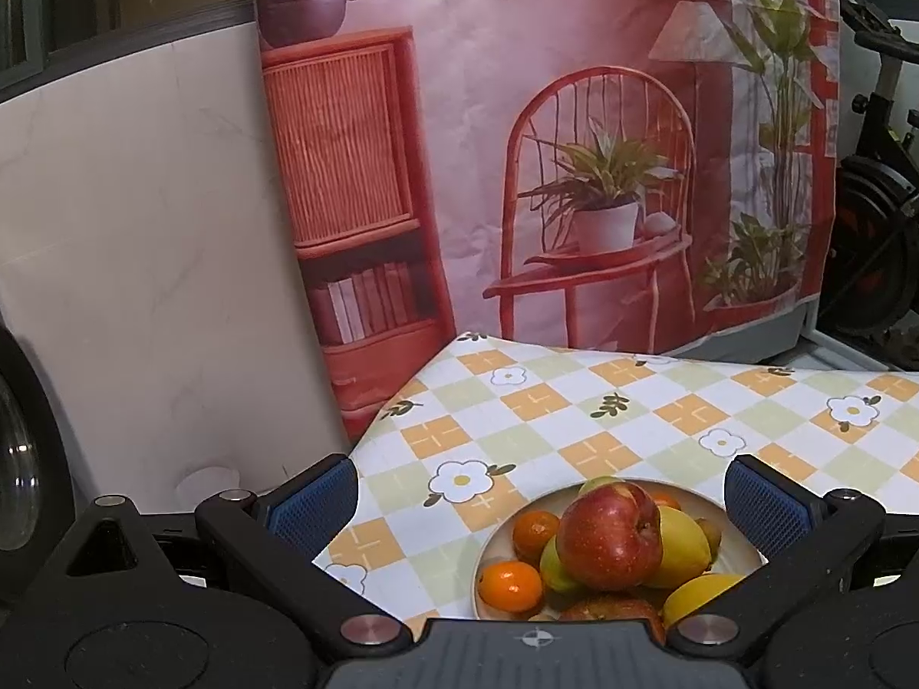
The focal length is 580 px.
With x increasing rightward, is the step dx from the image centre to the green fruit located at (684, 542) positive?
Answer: yes
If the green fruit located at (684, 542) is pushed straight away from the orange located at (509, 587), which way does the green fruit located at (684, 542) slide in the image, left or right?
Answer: right
